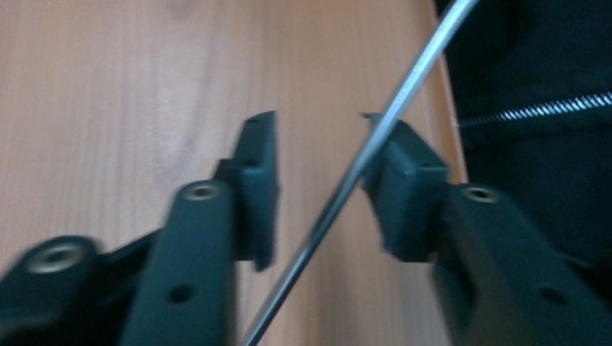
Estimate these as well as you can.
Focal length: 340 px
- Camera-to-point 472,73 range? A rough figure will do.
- 20 cm
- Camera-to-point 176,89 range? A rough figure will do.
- 18 cm
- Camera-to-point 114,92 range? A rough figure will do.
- 18 cm
